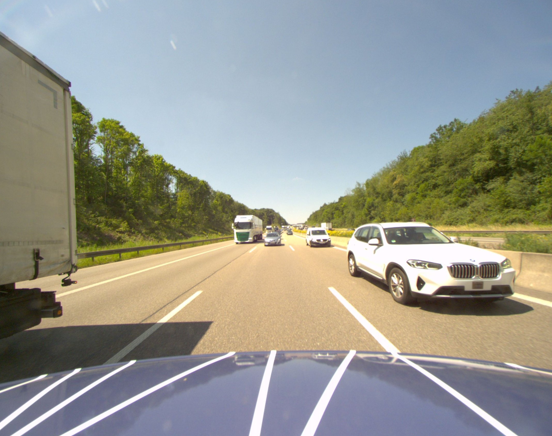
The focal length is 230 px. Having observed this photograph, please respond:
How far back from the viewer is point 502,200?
118 feet

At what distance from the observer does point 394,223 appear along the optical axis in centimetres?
6408

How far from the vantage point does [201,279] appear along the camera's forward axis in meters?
8.36

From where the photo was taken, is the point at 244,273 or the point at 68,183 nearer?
the point at 68,183

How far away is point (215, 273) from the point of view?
9.68 m

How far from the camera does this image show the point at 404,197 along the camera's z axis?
72752 millimetres

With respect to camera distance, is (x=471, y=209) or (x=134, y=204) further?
(x=134, y=204)

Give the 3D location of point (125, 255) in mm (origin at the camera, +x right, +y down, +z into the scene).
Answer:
(-10985, 2800, 16828)

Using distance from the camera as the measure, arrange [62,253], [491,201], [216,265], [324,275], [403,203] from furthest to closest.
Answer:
[403,203] → [491,201] → [216,265] → [324,275] → [62,253]

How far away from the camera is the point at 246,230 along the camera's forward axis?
102 ft

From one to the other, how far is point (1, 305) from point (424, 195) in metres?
72.9

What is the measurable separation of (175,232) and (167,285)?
60482 mm

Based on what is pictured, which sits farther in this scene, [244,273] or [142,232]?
[142,232]

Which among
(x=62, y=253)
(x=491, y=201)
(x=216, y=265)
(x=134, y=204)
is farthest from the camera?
(x=134, y=204)

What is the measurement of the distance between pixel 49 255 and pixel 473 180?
5897 centimetres

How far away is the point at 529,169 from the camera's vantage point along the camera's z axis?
4084 centimetres

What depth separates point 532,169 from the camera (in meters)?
37.5

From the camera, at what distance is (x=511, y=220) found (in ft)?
109

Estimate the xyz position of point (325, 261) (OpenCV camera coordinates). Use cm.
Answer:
(257, 234, 1227)

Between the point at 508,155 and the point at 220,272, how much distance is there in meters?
52.6

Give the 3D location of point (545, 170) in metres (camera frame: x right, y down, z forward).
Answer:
(33.39, -5.79, 29.94)

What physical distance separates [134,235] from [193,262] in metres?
36.8

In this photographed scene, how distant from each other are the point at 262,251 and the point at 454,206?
45.3 m
